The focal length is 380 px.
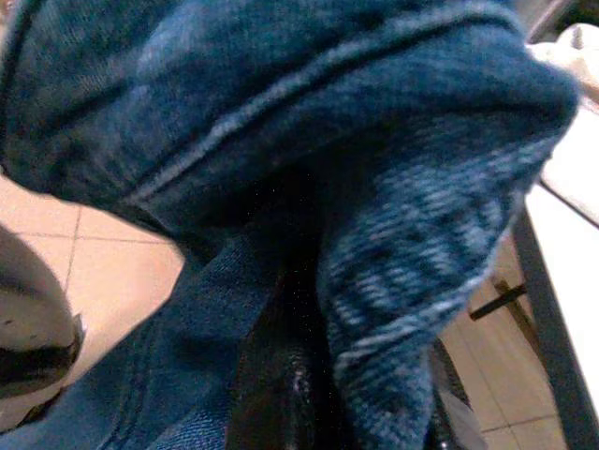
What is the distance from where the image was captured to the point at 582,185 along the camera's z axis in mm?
281

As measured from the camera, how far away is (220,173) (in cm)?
6.0

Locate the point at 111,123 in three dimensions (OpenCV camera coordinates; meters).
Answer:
(-0.031, -0.017, 0.063)

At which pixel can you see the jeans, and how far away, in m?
(393,225), 0.054 m

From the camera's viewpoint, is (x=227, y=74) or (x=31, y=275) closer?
(x=227, y=74)

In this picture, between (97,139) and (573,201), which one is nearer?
(97,139)

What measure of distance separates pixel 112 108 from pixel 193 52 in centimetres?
1.8

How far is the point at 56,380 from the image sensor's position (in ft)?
1.343

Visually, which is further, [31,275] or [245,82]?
[31,275]

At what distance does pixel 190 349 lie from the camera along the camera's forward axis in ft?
0.328

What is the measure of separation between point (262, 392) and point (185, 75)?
48 millimetres

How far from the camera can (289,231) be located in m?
0.085

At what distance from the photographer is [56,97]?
64 mm

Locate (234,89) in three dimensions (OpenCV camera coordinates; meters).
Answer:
(-0.009, -0.019, 0.055)

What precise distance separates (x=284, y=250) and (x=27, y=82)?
59 millimetres

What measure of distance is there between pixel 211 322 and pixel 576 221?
0.905 ft

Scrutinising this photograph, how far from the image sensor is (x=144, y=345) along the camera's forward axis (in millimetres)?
106

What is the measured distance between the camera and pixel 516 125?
0.174 feet
